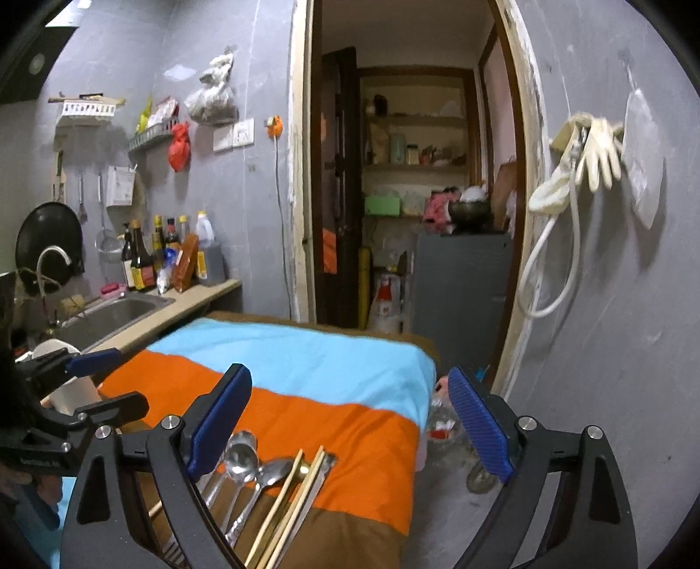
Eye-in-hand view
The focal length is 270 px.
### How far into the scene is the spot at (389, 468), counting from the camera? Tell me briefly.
The camera is separated from the spot at (389, 468) by 9.6 in.

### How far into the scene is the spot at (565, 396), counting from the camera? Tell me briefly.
The camera is separated from the spot at (565, 396) by 20.4 in.

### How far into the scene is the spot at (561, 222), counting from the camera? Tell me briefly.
The camera is separated from the spot at (561, 222) by 21.7 in.

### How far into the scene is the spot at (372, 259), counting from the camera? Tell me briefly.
The camera is separated from the spot at (372, 259) by 77.8 in.

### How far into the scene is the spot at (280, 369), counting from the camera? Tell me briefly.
The camera is separated from the spot at (280, 369) by 15.9 in.

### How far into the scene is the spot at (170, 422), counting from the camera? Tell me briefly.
The camera is separated from the spot at (170, 422) by 2.6 in.

